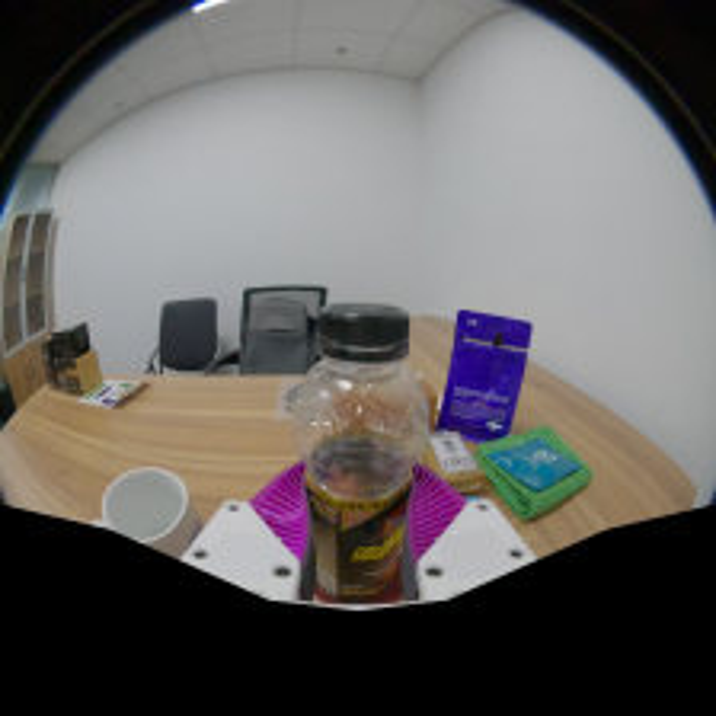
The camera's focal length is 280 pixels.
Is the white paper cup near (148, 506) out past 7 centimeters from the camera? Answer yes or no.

Yes

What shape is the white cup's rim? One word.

Round

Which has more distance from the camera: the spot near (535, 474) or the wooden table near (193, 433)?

wooden table

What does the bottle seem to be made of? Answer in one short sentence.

The bottle seems to be made of clear plastic.

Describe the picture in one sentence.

A gripper with purple ribbed fingers is at a dark-capped bottle over a wooden table that also holds a white cup, a purple pouch and a folded green cloth, with office chairs behind it.

